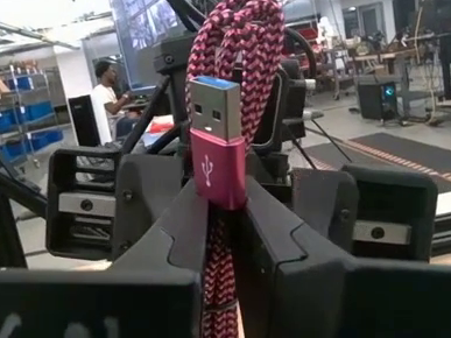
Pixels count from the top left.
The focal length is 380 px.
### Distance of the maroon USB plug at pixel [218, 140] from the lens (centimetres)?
9.0 centimetres.

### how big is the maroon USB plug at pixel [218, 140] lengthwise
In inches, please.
1.2 inches.

